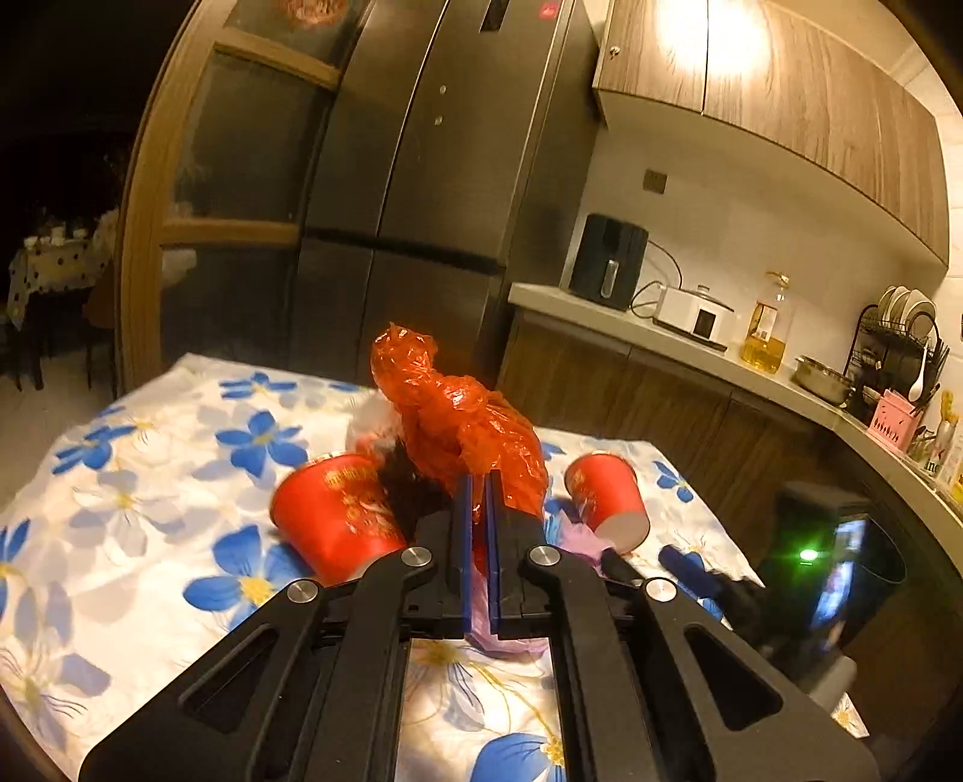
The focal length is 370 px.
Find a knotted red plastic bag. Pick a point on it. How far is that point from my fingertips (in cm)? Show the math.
Where the fingertips would meet: at (478, 490), depth ≈ 13.1 cm
Knotted red plastic bag: at (459, 427), depth ≈ 15.8 cm
Forward = object depth - fingertip depth = 15.8 - 13.1 = 2.7 cm
Right of the fingertips ≈ -0.8 cm
Down from the fingertips ≈ -2.1 cm
Straight-line distance = sqrt(forward^2 + right^2 + down^2) = sqrt(2.7^2 + (-0.8)^2 + (-2.1)^2) = 3.5 cm
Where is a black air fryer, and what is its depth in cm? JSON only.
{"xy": [606, 267], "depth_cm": 107.9}
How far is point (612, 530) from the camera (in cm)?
27.3
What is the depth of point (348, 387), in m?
0.490
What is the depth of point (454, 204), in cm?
81.3
